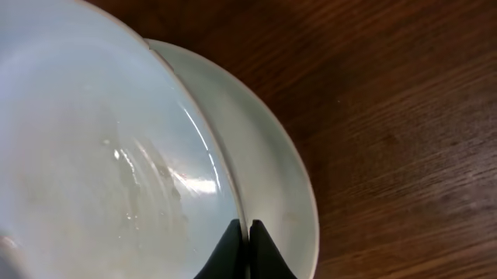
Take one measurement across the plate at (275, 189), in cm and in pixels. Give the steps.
Real span ≈ 13.1 cm
Edge pixels: (198, 55), (315, 264)
Apparent span = sqrt((315 - 198)^2 + (264 - 55)^2) = 240 px
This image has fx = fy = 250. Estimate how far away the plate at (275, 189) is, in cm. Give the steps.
Distance from the camera = focal length * real span / apparent span = 250 * 13.1 / 240 = 13.6 cm
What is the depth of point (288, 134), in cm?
13.3
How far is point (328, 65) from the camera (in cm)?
12.3
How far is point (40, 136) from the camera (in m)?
0.135
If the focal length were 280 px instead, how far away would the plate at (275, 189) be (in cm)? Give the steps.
Distance from the camera = focal length * real span / apparent span = 280 * 13.1 / 240 = 15.3 cm
